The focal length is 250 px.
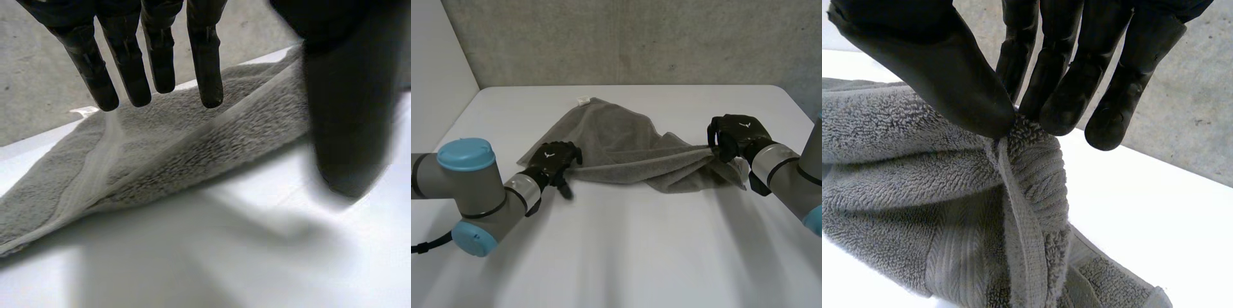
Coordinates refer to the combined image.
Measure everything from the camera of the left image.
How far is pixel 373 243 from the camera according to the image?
155 mm

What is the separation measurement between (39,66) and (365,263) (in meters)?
0.605

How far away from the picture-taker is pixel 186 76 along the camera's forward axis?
0.686 meters

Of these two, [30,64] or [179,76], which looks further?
[179,76]

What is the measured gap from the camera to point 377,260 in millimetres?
147

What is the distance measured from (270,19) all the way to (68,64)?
619mm

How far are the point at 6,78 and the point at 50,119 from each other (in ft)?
0.339

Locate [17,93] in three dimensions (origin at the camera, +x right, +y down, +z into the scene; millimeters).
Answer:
(-370, -124, 491)

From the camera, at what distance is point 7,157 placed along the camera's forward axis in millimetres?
430

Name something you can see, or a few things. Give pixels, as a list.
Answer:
- towel (193, 154)

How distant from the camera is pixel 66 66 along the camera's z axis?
20.69 inches

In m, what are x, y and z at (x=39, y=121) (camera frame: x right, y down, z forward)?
(-0.347, -0.072, 0.522)

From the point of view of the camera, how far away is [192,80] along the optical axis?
27.43 inches

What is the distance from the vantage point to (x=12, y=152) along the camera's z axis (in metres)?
0.451

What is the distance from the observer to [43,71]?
506 mm

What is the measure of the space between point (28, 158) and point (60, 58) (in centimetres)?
23.5

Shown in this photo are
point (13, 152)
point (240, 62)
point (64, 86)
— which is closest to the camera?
point (13, 152)

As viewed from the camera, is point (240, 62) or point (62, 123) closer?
point (62, 123)
